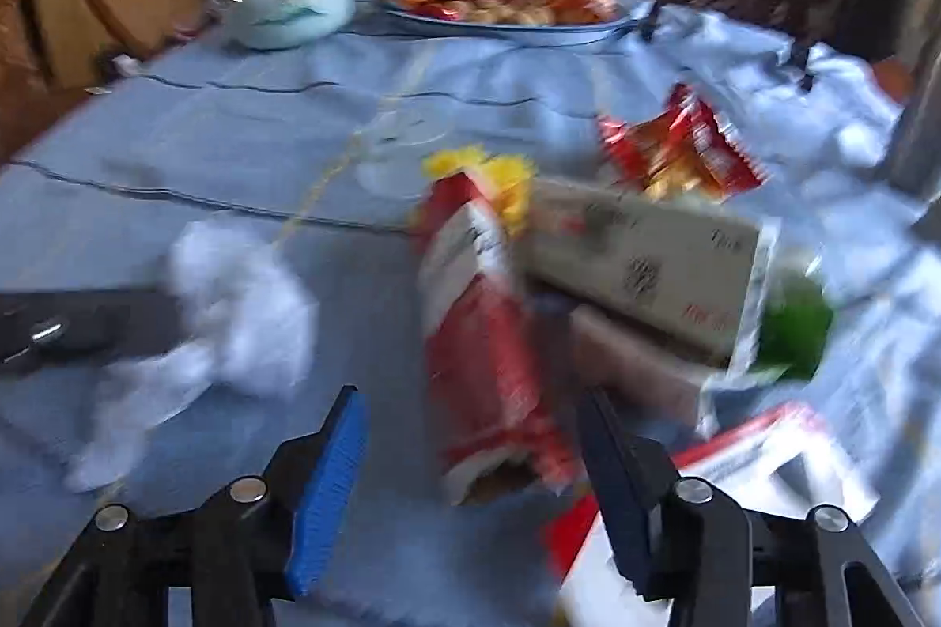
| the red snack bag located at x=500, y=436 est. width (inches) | 1.3 |
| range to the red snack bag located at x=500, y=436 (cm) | 12.1 |
